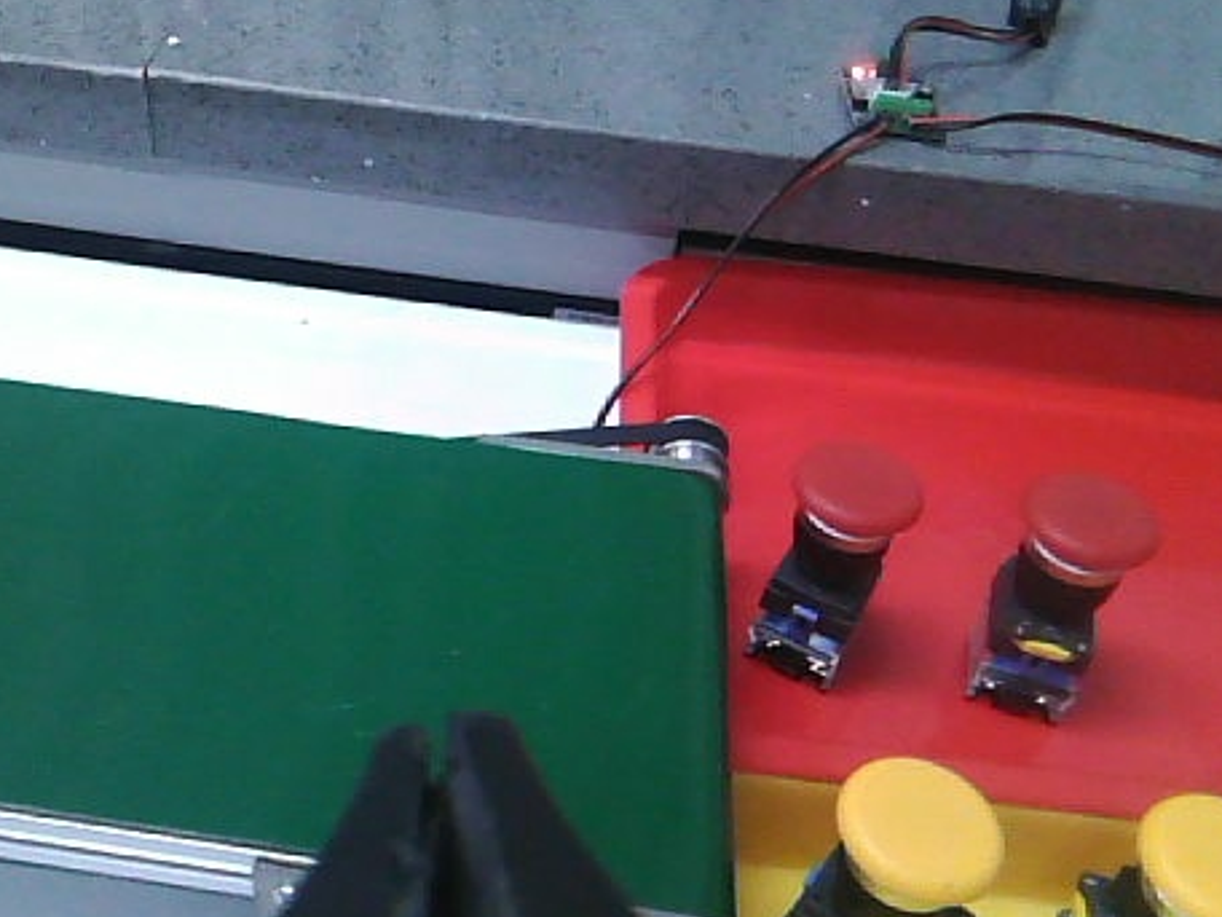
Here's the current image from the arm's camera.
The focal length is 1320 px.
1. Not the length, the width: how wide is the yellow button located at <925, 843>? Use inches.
roughly 1.5in
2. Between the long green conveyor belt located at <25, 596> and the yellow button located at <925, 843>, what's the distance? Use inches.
roughly 9.3in
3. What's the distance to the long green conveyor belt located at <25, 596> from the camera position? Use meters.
roughly 0.358m
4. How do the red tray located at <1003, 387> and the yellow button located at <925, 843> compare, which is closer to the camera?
the yellow button
